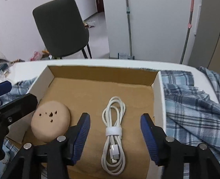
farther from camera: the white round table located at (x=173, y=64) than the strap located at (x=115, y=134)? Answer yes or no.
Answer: yes
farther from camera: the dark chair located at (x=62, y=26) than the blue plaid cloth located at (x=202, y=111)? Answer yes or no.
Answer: yes
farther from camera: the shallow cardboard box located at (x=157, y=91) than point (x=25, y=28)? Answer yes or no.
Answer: no
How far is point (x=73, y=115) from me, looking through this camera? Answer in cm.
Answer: 20.6 cm
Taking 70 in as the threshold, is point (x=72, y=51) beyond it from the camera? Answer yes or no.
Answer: no
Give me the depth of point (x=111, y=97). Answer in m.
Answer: 0.221 m
